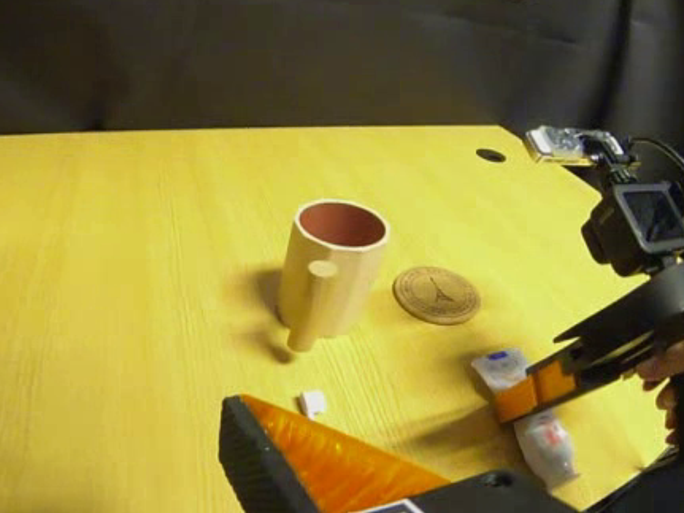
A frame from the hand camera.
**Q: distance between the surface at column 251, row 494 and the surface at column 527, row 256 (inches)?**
21.2 in

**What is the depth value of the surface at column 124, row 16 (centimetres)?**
Close to 55.8 cm.

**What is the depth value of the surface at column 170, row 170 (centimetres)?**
62.9 cm or so.

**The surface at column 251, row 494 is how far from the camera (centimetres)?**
12.4 cm from the camera.

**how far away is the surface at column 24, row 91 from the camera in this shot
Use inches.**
The surface at column 24, row 91 sits about 22.0 in away.

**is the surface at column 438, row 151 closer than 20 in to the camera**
No

